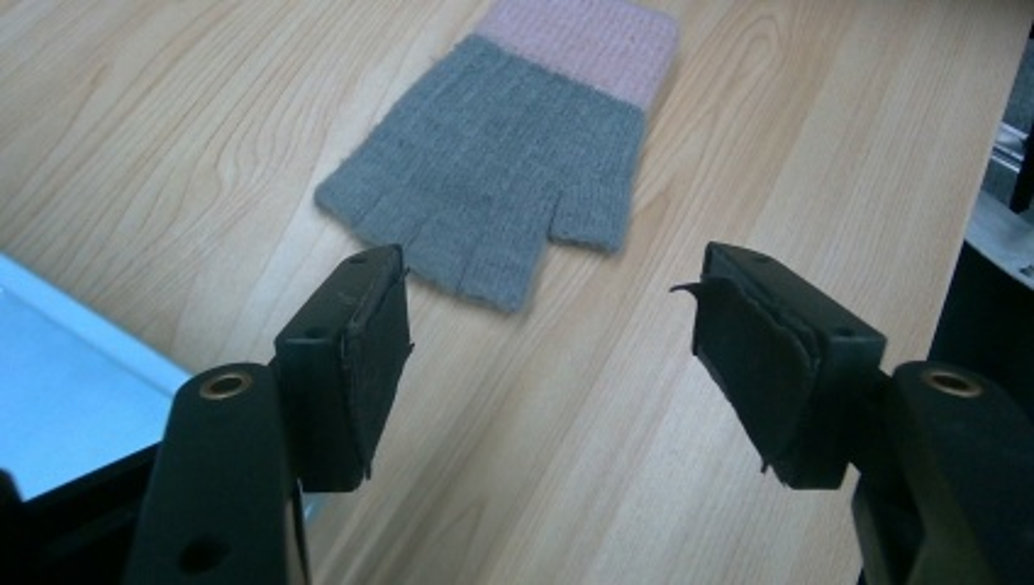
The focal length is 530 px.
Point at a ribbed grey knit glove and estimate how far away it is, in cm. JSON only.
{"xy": [488, 169], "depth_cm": 21.0}
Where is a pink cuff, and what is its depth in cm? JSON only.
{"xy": [601, 42], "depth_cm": 22.6}
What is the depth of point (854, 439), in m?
0.076
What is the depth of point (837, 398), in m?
0.075
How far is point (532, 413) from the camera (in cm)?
19.1
